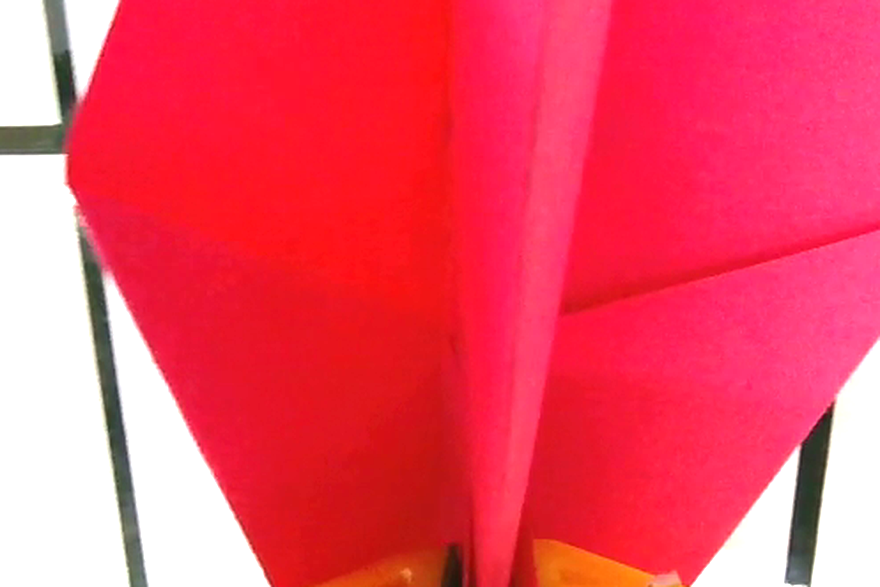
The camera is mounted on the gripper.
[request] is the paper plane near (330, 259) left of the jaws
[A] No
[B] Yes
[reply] [B]
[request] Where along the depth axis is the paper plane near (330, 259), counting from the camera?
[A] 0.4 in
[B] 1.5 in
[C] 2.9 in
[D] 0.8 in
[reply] [C]
